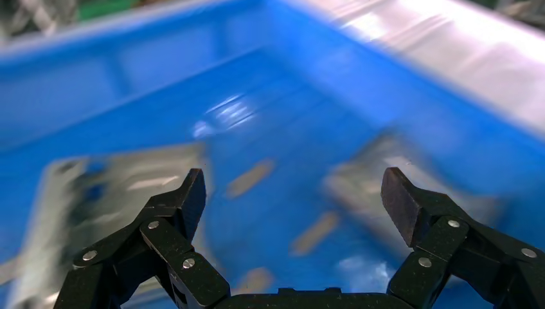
the bin floor @ 288,187–the surface at 333,280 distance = 3.5 in
range to the surface at 229,244 = 8.8 in
the surface at 148,142 z-depth = 11.4 in
estimated depth of the bin floor @ 288,187 = 10.3 in
